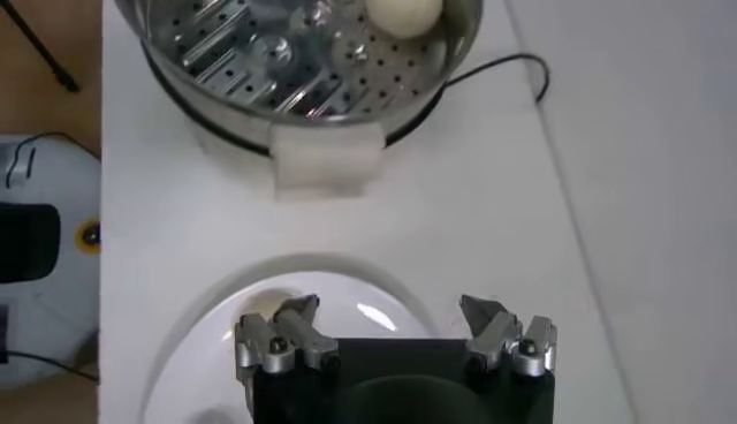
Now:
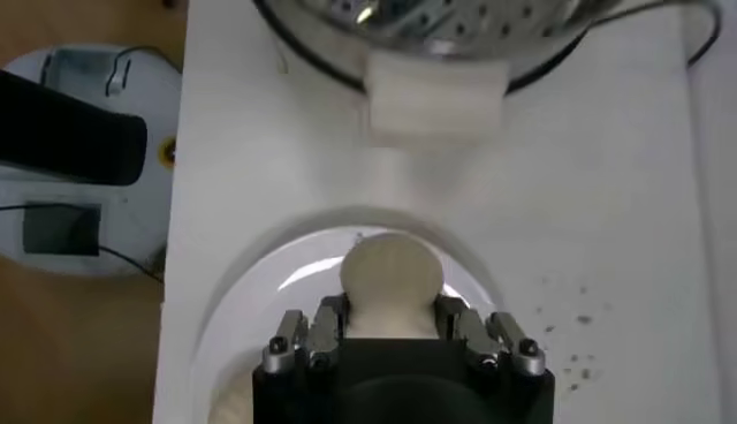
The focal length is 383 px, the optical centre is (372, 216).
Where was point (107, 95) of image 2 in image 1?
[8, 186]
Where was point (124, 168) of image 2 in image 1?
[35, 261]
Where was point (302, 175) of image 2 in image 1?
[230, 235]
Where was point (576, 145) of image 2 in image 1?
[464, 175]
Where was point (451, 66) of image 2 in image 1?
[339, 129]
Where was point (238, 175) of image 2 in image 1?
[168, 245]
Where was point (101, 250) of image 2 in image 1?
[12, 356]
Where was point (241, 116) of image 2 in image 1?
[164, 190]
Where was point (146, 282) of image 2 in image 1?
[71, 381]
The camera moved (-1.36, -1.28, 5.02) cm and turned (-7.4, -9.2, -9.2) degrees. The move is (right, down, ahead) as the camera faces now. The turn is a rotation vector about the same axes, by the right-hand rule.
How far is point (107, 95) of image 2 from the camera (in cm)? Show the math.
Same point in image 1: (8, 186)
Lens distortion: small
Without the rotation = (8, 186) rotated by (7.4, 9.2, 9.2) degrees = (115, 94)
Shift in x = 115 − 107 = 8 px, too small to triangulate
Depth ≈ 96.8 cm
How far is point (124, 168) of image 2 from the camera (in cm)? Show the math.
Same point in image 1: (35, 261)
Lens distortion: small
Without the rotation = (35, 261) rotated by (7.4, 9.2, 9.2) degrees = (132, 165)
Shift in x = 132 − 124 = 8 px, too small to triangulate
Depth ≈ 88.1 cm
